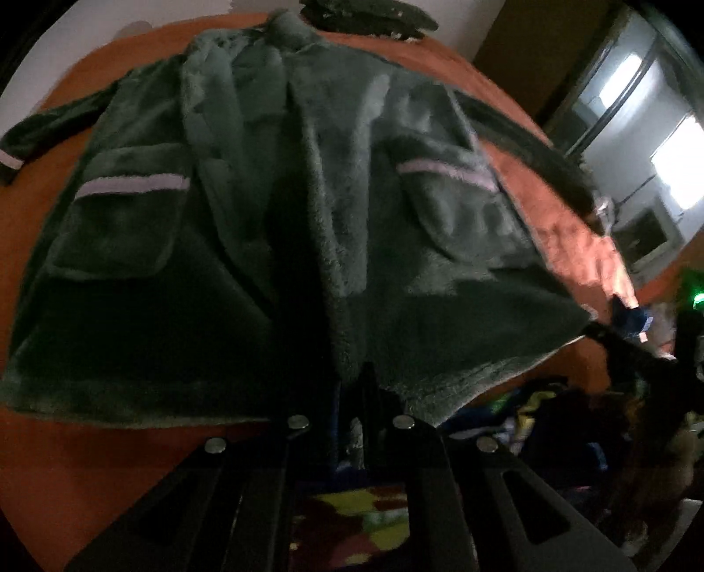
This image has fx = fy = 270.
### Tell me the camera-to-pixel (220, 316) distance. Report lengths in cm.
12.1cm

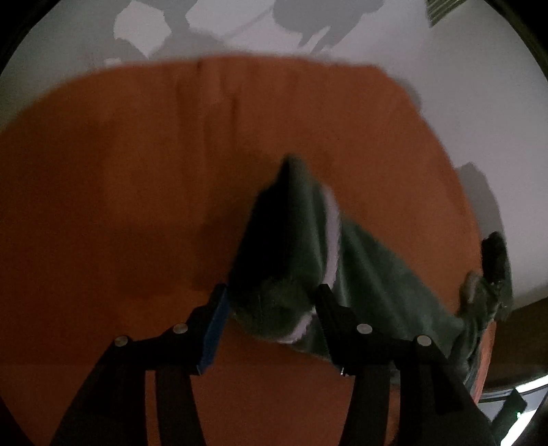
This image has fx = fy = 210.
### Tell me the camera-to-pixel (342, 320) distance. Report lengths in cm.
7.9cm

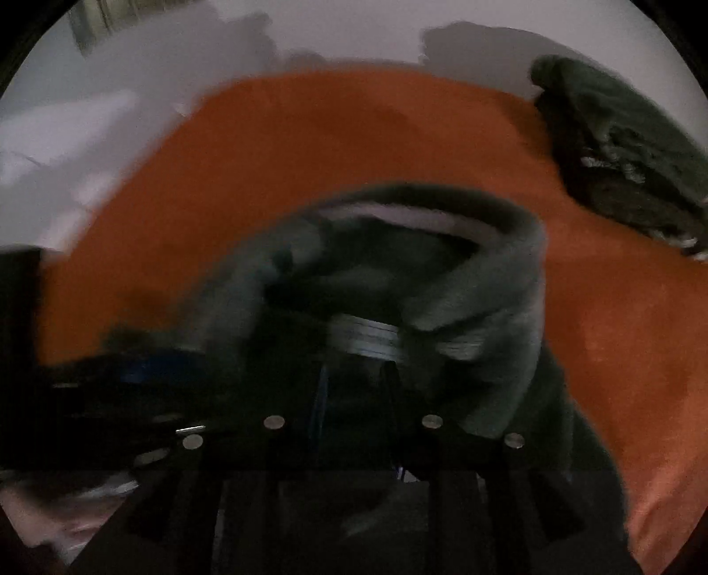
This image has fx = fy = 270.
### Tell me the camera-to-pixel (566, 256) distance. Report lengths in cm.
19.5cm

